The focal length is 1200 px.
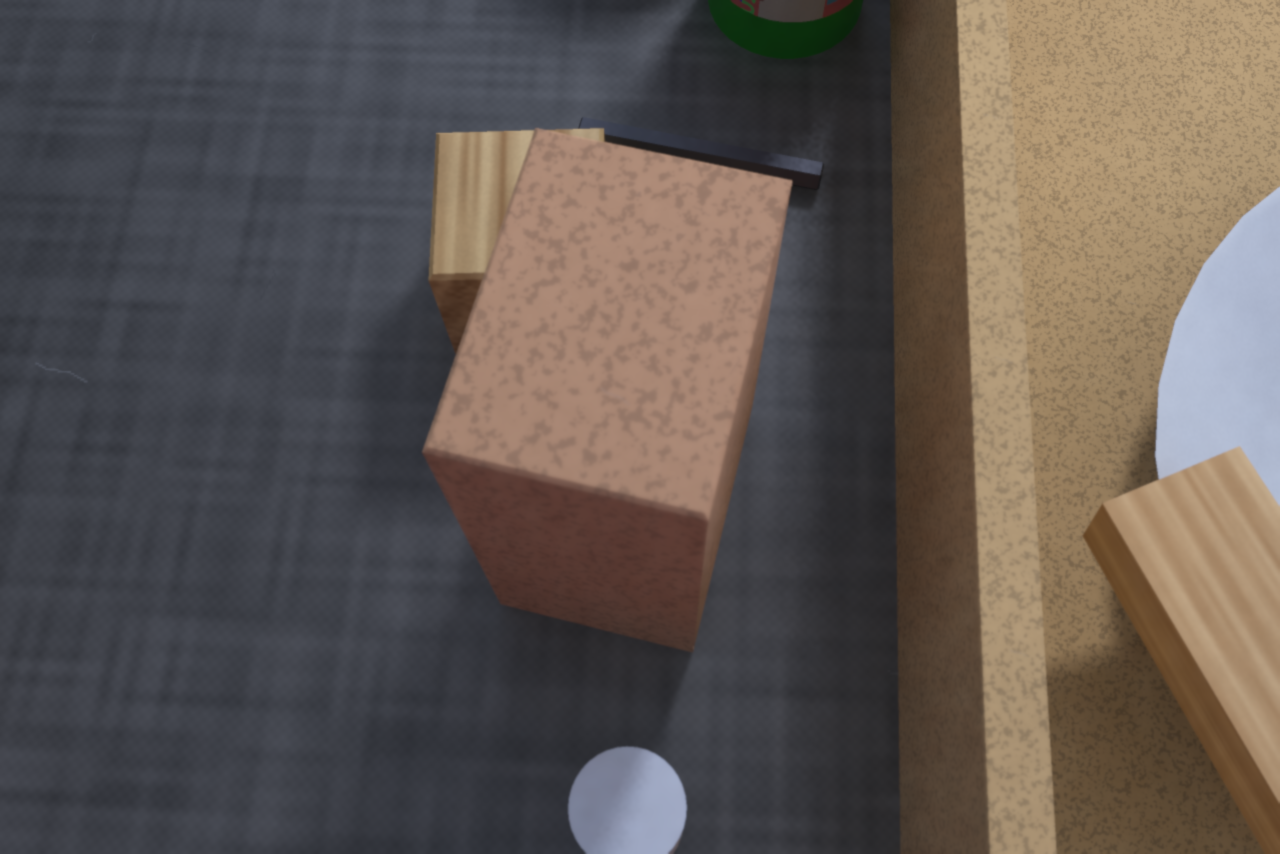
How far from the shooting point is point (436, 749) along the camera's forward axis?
26.6 centimetres

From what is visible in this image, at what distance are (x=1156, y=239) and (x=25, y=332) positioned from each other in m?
0.292

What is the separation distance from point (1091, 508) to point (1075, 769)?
0.199 feet

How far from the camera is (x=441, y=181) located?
276mm

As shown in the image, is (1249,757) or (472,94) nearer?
(1249,757)

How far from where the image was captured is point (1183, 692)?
9.29 inches

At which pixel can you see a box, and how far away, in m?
(610, 383), 0.190 m

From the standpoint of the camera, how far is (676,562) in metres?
0.207

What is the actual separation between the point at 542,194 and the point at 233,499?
0.131 meters

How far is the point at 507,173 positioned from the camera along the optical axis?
27.6cm

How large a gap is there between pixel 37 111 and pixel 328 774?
20.5 centimetres

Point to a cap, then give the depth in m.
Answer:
(627, 804), 0.230 m

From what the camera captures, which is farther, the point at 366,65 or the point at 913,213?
the point at 366,65

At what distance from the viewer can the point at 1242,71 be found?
32.8 centimetres

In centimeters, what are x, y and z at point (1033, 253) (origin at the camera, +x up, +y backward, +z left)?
(4.5, -30.7, -10.1)

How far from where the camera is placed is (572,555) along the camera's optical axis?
0.221m

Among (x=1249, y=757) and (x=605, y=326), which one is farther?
(x=1249, y=757)

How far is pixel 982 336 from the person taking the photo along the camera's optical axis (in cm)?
21.9

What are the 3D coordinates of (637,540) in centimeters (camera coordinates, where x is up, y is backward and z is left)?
(-1.9, -20.1, 0.0)
